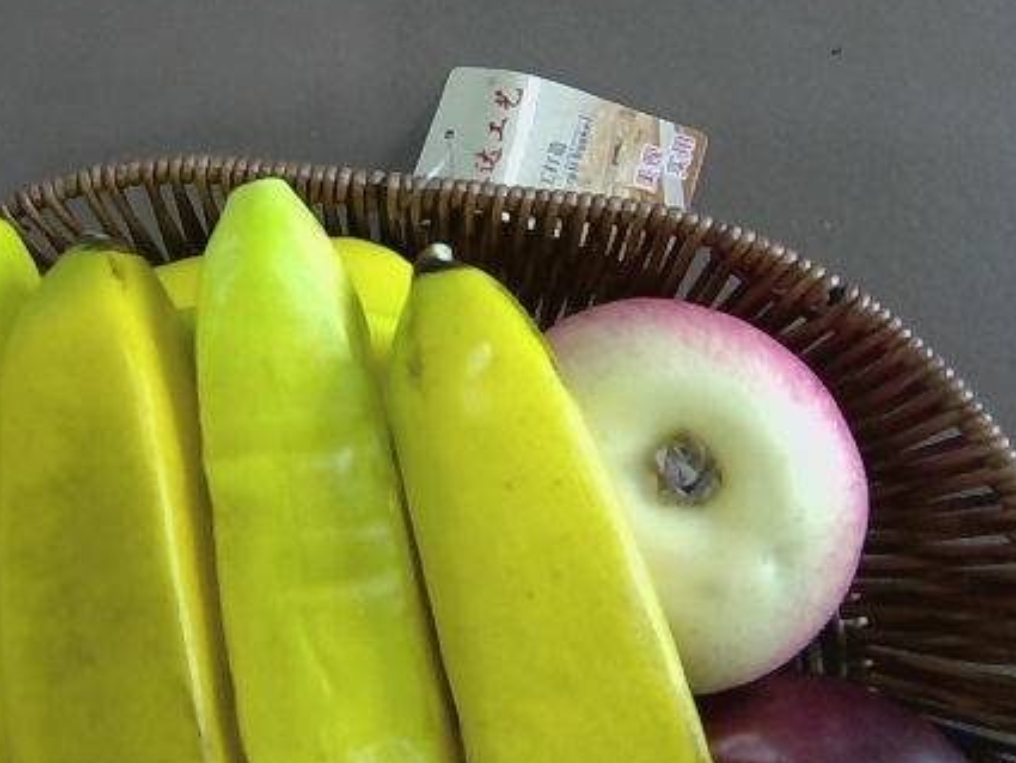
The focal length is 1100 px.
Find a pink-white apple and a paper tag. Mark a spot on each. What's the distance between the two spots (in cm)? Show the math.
Pink-white apple: pixel (730, 448), depth ≈ 21.0 cm
Paper tag: pixel (522, 130), depth ≈ 29.6 cm
Difference in the image plane ≈ 7.5 cm
Depth difference = 29.6 - 21.0 = 8.6 cm
Straight-line distance = sqrt(difference in the image plane^2 + depth difference^2) = sqrt(7.5^2 + 8.6^2) = 11.4 cm
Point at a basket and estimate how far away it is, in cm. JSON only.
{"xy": [964, 620], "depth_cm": 24.7}
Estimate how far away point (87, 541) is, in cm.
19.2
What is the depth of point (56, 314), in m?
0.210
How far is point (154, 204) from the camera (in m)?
0.274
